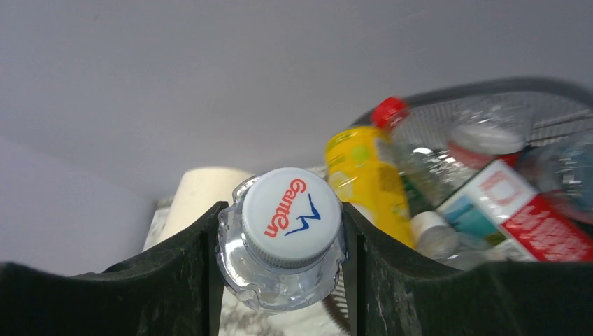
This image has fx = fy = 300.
Query: How wide does the hand have to open to take the white cap at 291,204? I need it in millimetres.
Result: About 35 mm.
Query: Checking: how far is the white cap at 291,204 from my camera right now? I need it in millimetres.
Result: About 109 mm.
